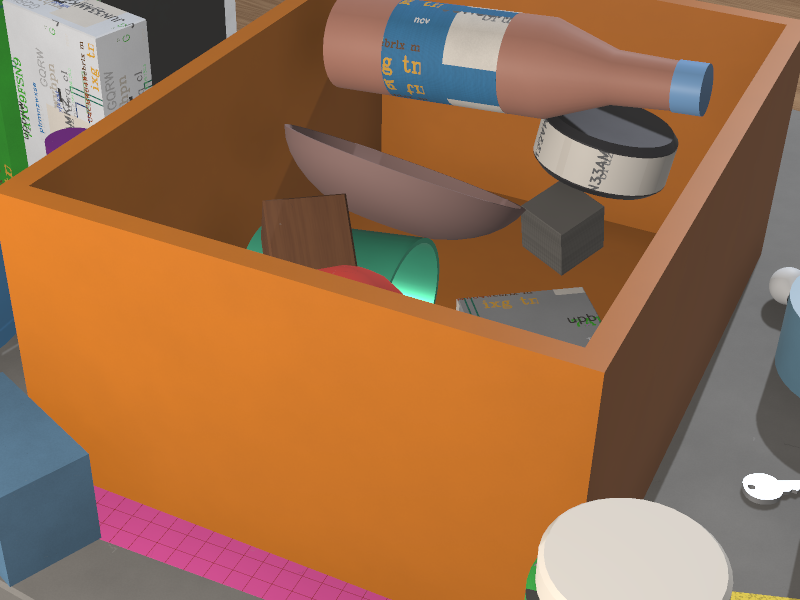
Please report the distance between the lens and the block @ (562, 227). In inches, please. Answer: ~30.0 inches
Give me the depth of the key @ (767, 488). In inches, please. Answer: ~27.3 inches
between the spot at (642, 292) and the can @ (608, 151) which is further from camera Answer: the can @ (608, 151)
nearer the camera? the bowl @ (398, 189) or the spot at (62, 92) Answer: the bowl @ (398, 189)
